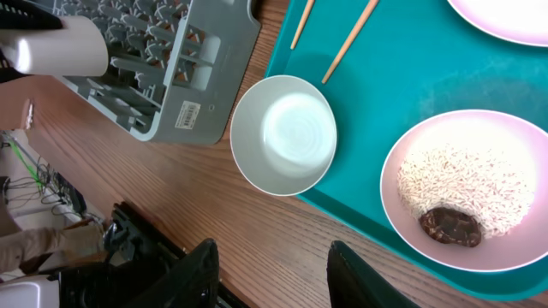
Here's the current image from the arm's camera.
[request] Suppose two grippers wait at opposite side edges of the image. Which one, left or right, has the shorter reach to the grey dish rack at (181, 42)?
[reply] left
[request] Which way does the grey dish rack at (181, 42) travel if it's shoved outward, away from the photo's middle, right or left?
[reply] left
